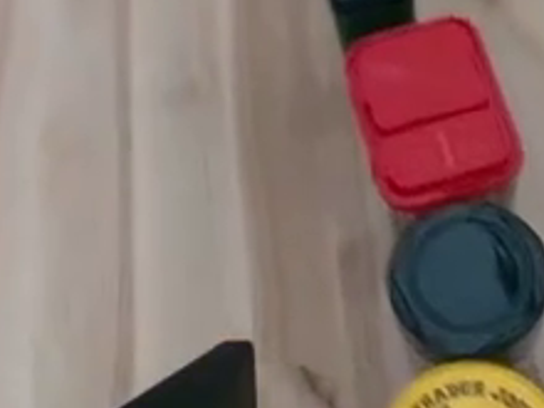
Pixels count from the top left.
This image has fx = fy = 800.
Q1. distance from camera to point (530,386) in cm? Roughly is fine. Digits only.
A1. 19

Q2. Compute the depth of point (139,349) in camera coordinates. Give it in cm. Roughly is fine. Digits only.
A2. 33

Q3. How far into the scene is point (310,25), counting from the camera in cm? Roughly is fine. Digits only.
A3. 38

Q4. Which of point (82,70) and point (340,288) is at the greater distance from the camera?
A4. point (82,70)

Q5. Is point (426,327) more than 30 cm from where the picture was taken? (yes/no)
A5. No.

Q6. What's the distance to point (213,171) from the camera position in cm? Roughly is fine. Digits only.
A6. 36

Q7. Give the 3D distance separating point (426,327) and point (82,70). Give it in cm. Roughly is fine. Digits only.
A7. 25

